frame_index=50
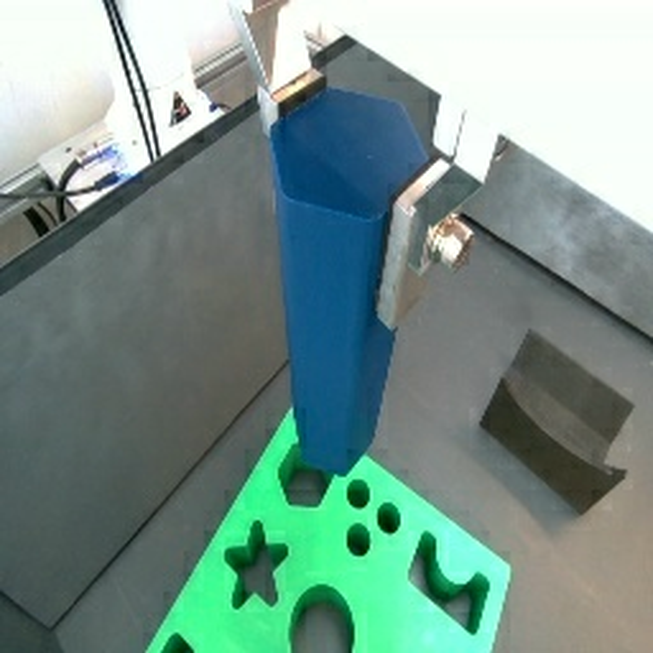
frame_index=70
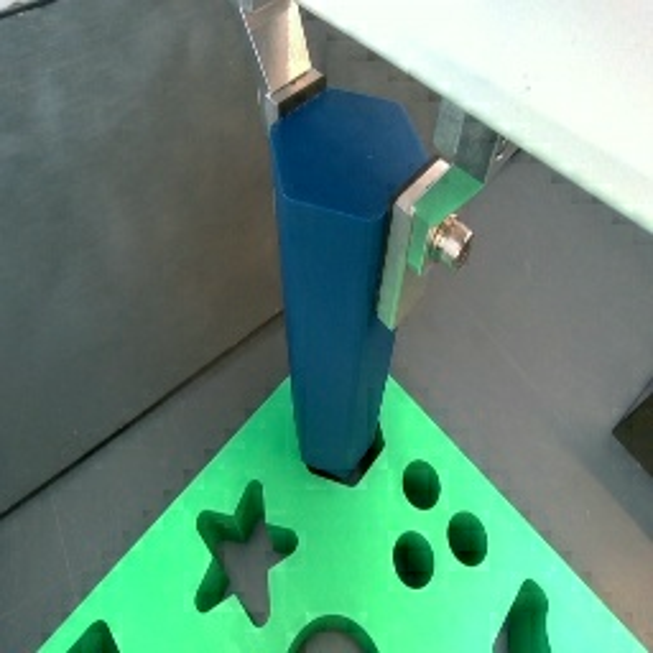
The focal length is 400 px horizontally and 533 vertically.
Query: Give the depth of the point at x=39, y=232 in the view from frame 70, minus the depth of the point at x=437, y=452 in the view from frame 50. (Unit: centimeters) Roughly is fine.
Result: -19 cm.
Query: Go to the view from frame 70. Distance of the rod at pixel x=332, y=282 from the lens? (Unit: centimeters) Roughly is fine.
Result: 13 cm.
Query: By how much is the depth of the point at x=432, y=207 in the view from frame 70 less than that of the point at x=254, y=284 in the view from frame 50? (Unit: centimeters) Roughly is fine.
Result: 37 cm.
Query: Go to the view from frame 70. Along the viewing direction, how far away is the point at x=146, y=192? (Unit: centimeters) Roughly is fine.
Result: 28 cm.
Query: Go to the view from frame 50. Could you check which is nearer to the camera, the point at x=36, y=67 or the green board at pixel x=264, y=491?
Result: The green board at pixel x=264, y=491.
